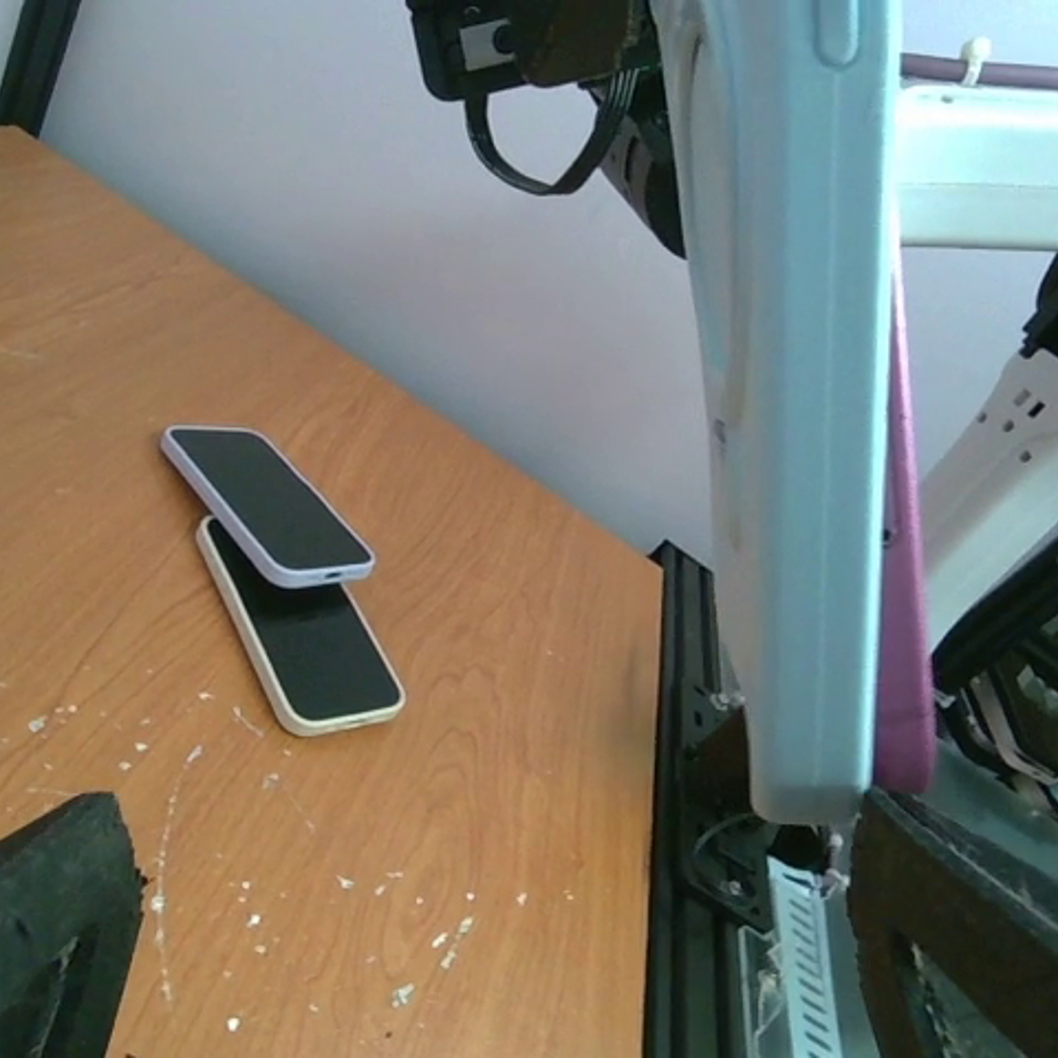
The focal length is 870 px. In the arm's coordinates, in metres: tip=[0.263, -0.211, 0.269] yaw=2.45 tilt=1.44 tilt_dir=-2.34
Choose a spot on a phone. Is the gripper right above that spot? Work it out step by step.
Phone: pixel (272, 512)
Where the gripper would land: below the picture
Offset right in the picture ~ -0.012 m
Offset up in the picture ~ 0.370 m
Picture right, in the arm's axes = (cos(yaw), sin(yaw)) = (cos(2.45), sin(2.45)) = (-0.770, 0.638)
Picture up, in the arm's axes = (-sin(yaw), cos(yaw)) = (-0.638, -0.770)
Move = offset right * picture right + offset up * picture up = -0.012 * (-0.770, 0.638) + 0.370 * (-0.638, -0.770) = (-0.227, -0.293) m
New position = tip + move = (0.263, -0.211) + (-0.227, -0.293) = (0.036, -0.504) m
Length of the move = sqrt((-0.227)**2 + (-0.293)**2) = 0.371 m
Lined up (within 0.02 m)? 0.371 >= 0.02, so no
